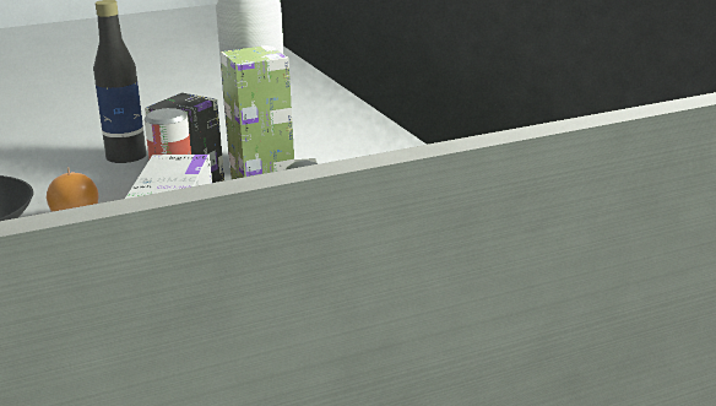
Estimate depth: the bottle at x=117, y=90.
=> 1.41 metres
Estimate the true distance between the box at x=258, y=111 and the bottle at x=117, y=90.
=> 0.26 metres
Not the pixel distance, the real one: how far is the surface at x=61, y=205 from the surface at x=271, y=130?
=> 0.28 metres
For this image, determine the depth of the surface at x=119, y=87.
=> 1.41 metres
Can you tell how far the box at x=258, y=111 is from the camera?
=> 1.26 metres
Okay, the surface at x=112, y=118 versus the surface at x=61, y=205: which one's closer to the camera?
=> The surface at x=61, y=205
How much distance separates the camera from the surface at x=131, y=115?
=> 1.43 metres
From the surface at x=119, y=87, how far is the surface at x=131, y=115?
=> 0.05 metres
